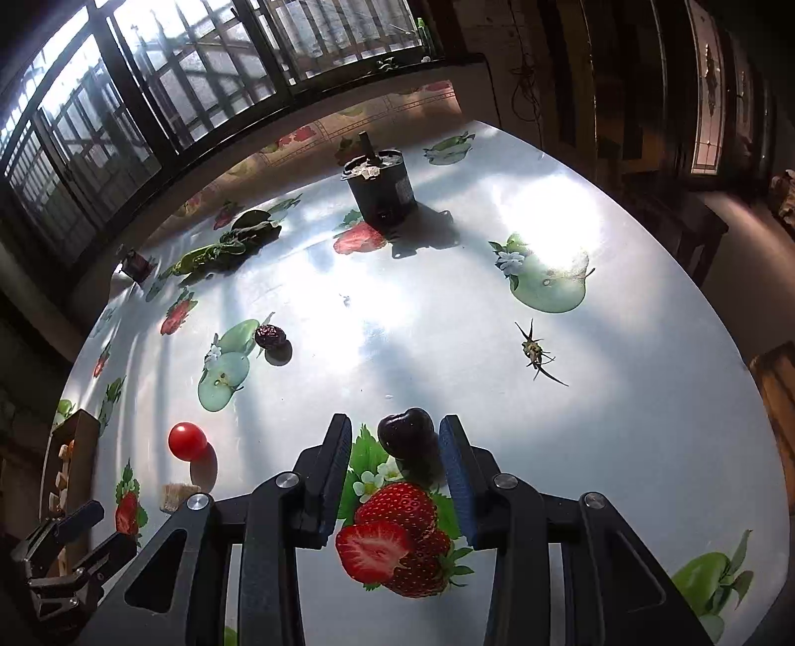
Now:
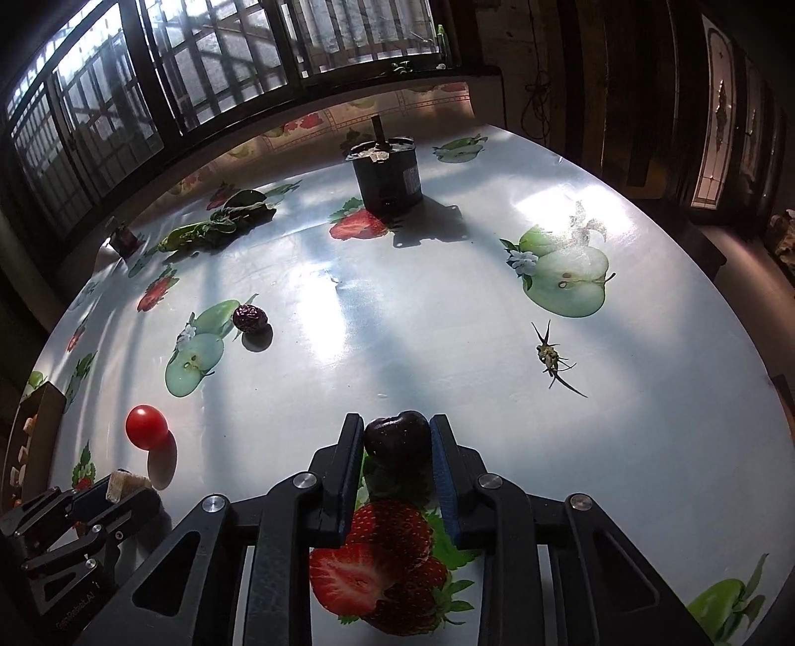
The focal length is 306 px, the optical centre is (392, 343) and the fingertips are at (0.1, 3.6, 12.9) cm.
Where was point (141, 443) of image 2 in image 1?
[183, 456]
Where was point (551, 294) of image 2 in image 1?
[536, 292]
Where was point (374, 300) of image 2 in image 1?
[378, 310]
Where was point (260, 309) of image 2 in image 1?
[278, 328]
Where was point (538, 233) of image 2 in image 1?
[524, 233]
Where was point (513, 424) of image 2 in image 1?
[499, 413]
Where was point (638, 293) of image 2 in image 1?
[615, 287]
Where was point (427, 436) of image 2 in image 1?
[428, 428]
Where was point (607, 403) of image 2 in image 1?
[587, 390]
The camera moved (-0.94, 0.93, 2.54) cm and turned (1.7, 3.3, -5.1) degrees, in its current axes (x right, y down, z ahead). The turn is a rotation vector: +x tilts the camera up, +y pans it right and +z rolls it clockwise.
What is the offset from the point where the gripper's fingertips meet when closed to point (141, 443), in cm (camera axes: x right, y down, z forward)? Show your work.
Same point in image 1: (183, 456)
Lens distortion: too large to triangulate
Depth by eye ≈ 13.5 cm
Right of the camera ≈ -15.8 cm
Down from the camera ≈ 6.3 cm
From the fingertips = (right, down, depth) - fingertips = (-15.8, 6.3, 13.5) - (0.1, 3.6, 12.9) = (-15.9, 2.7, 0.6) cm
Would the fingertips close on that exact spot? no
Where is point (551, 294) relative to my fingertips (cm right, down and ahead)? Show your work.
Same point in image 1: (536, 292)
Lens distortion: too large to triangulate
Depth by eye ≈ 16.2 cm
Right of the camera ≈ 9.4 cm
Down from the camera ≈ -2.9 cm
From the fingertips = (right, down, depth) - fingertips = (9.4, -2.9, 16.2) - (0.1, 3.6, 12.9) = (9.3, -6.5, 3.3) cm
Would the fingertips close on that exact spot? no
